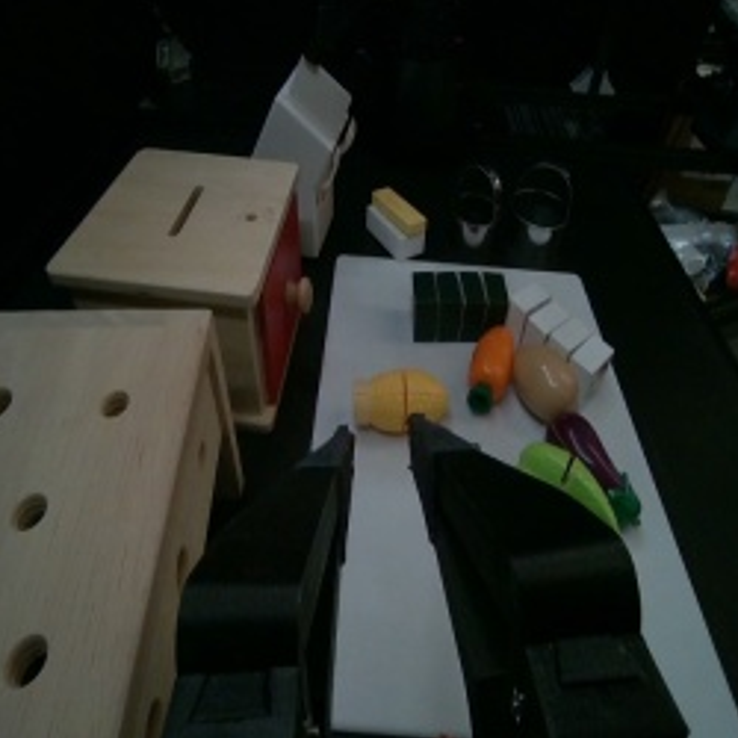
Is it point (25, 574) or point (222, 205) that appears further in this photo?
point (222, 205)

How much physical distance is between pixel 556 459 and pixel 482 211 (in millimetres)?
272

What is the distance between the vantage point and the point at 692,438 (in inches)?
14.64

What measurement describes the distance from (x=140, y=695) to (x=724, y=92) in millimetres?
892

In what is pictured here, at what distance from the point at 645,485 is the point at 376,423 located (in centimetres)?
20.5

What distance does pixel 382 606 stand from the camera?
290 mm

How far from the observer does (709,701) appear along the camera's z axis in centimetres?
26.5

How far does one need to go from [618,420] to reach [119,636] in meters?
0.368

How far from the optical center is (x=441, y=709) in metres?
0.259

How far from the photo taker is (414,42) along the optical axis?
58.0cm

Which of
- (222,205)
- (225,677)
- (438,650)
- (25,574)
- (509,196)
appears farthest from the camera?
(509,196)

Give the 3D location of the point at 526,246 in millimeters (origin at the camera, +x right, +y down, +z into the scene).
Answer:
(176, -103, 515)

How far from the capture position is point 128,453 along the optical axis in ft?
0.642

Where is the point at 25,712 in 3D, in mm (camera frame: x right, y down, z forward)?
(-105, 79, 141)

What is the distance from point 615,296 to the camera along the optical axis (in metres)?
0.471

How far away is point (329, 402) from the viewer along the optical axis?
0.381 meters

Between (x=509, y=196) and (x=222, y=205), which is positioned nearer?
(x=222, y=205)

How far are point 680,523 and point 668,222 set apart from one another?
0.678 meters

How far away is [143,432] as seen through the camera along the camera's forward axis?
202mm

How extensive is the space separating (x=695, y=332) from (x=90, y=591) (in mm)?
510

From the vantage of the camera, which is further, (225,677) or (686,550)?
(686,550)

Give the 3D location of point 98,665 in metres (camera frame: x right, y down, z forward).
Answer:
(-0.087, 0.072, 0.149)

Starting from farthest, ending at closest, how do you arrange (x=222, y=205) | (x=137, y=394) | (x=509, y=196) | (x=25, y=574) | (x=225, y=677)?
1. (x=509, y=196)
2. (x=222, y=205)
3. (x=137, y=394)
4. (x=25, y=574)
5. (x=225, y=677)
